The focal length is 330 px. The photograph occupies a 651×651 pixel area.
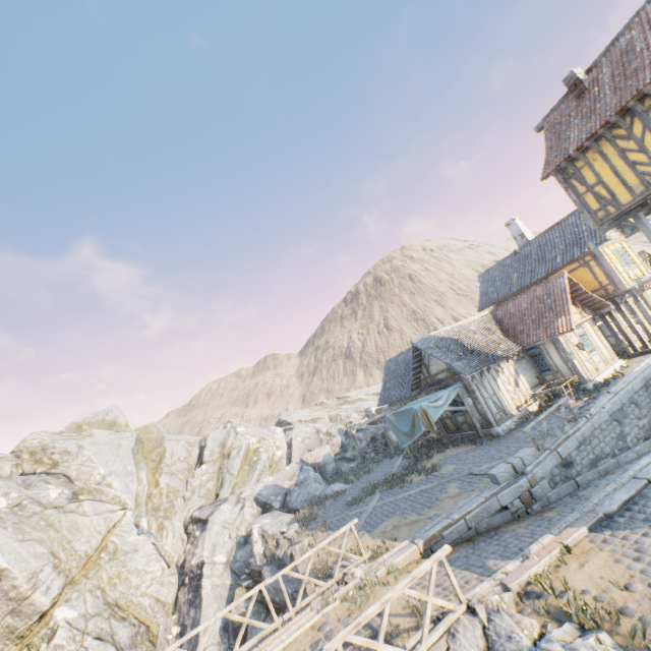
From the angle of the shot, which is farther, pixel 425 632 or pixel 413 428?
pixel 413 428

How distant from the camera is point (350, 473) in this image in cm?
2378

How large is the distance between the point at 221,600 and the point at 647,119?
27.7 meters

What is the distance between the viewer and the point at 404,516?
12.5 metres

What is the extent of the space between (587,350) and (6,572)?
32054 millimetres

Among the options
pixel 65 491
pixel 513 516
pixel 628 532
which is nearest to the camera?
pixel 628 532

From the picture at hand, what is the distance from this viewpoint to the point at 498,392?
718 inches

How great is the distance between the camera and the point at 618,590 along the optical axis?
5625mm

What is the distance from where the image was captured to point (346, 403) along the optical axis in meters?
42.2

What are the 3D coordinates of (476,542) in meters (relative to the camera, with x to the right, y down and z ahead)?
(4.51, 6.49, 9.73)

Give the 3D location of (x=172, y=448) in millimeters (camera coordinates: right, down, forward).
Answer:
(-12860, 10297, 27344)

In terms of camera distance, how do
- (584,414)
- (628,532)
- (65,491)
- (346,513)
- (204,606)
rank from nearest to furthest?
(628,532), (584,414), (346,513), (204,606), (65,491)

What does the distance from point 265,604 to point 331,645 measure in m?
13.1

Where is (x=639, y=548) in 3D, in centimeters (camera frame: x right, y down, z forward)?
(605, 430, 627)

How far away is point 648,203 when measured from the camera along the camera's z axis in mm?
12047

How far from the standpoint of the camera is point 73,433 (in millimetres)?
24328

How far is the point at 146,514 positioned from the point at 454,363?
70.7 ft

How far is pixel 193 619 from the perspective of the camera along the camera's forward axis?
16703 mm

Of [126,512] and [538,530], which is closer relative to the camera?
[538,530]

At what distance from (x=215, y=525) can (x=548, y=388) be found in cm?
2176

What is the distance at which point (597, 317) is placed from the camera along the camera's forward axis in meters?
21.4

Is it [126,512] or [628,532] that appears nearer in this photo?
[628,532]

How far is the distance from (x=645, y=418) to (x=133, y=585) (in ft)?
89.8
